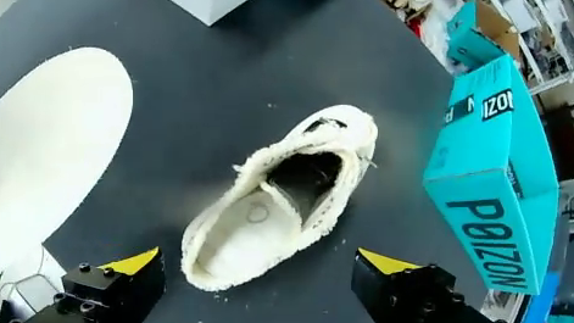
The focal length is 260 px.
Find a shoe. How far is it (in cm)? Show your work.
Position in the image: (279, 199)
Opposite edges: (251, 155), (310, 245)
Size in the image = √((310 - 251)² + (245 - 155)²) = 108 px
Actual size ≈ 8.5 cm
Distance = focal length × actual size / size in the image = 260 × 8.5 / 108 = 20.5 cm
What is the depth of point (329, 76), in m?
0.34
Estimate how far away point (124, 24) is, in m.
0.28
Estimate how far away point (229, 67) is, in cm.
30.5
